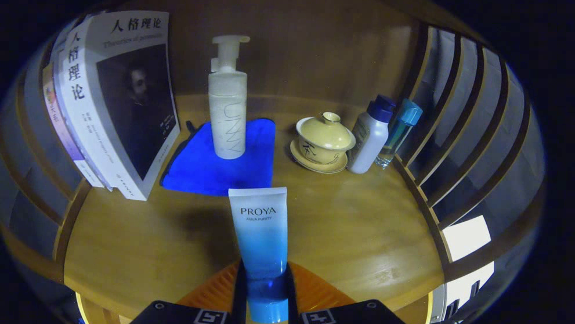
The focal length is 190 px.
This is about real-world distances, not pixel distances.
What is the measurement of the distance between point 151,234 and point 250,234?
13.9 cm

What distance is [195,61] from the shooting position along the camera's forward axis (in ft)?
0.74

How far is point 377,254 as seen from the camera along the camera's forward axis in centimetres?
18.2

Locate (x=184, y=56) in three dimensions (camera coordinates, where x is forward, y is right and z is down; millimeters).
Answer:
(212, -145, -191)

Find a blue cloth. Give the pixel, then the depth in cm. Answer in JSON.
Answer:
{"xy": [219, 164], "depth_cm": 22.9}

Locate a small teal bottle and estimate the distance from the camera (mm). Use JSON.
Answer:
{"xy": [398, 131], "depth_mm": 273}

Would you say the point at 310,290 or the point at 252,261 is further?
the point at 252,261

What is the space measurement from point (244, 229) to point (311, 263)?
0.11 meters

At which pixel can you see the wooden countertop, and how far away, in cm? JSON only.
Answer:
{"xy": [353, 228], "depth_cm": 20.8}

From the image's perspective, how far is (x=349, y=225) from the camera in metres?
0.21

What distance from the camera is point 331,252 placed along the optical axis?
0.584ft

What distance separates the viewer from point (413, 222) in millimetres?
228

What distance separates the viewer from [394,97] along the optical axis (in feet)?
1.03

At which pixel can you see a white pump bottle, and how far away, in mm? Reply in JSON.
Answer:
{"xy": [227, 103], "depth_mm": 187}

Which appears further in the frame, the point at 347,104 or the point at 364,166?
the point at 347,104

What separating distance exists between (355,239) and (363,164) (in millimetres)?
128

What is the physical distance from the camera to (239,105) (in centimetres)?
19.8

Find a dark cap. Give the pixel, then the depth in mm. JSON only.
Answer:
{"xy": [382, 108], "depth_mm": 215}

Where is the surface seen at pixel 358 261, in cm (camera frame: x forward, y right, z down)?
(17.3, 8.4, 12.2)

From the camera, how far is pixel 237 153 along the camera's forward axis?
0.24 m

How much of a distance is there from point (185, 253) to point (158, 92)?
0.758ft

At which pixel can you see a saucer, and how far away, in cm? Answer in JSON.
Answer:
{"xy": [320, 168], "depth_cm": 26.3}

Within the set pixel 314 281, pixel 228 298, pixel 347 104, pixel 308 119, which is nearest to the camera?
pixel 228 298
